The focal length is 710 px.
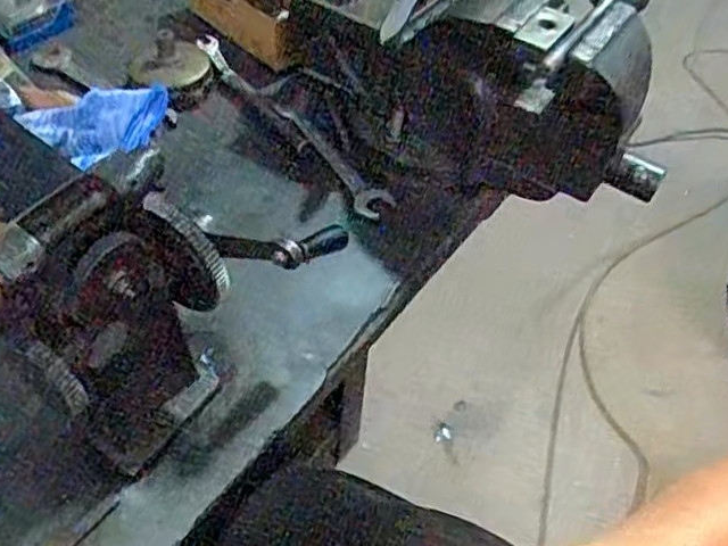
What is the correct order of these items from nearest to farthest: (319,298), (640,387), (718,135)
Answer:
(319,298) < (640,387) < (718,135)

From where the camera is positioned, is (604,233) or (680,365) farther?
(604,233)

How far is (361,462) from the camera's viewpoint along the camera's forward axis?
104.6 centimetres

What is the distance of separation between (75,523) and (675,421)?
1080 mm

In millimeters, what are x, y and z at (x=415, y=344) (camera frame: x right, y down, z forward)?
(88, 121, 1212)

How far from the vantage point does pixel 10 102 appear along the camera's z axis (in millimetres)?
556

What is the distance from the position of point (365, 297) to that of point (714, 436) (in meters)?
0.919

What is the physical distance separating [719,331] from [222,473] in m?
1.099

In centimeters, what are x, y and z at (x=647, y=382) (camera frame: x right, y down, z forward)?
(48.4, 18.8, 123.5)

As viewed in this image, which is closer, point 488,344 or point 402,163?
point 402,163

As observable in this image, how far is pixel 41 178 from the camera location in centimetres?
54.0

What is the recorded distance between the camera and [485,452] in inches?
44.07

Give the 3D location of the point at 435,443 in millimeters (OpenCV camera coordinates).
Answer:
(110, 264, 1109)

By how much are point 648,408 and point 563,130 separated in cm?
82.2

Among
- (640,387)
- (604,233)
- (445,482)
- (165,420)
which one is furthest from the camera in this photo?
(604,233)

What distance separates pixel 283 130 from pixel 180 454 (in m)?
0.319

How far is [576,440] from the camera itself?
44.87 inches

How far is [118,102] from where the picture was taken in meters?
0.550

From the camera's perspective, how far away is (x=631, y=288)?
4.310 feet

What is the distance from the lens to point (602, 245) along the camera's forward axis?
1.474 meters

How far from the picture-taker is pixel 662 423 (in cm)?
121.5

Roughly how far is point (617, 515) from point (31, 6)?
1018mm

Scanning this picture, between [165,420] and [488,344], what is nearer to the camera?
[165,420]
